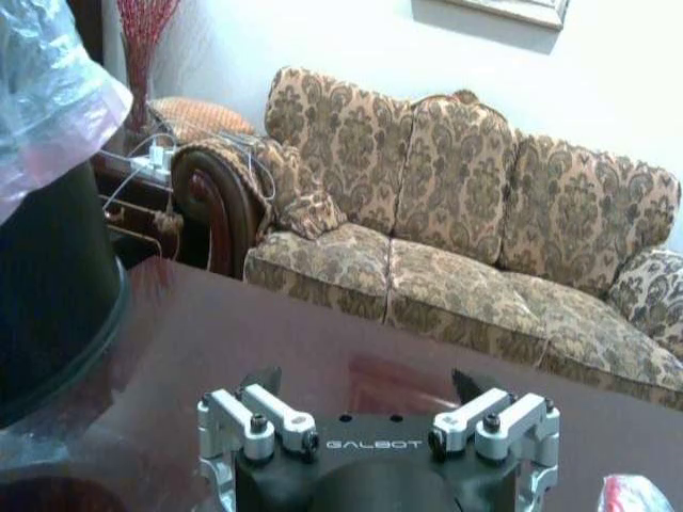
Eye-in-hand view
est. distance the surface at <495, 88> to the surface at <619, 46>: 0.64 m
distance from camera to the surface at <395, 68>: 2.02 m
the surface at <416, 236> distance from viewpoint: 1.82 m
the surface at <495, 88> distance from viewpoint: 1.98 m
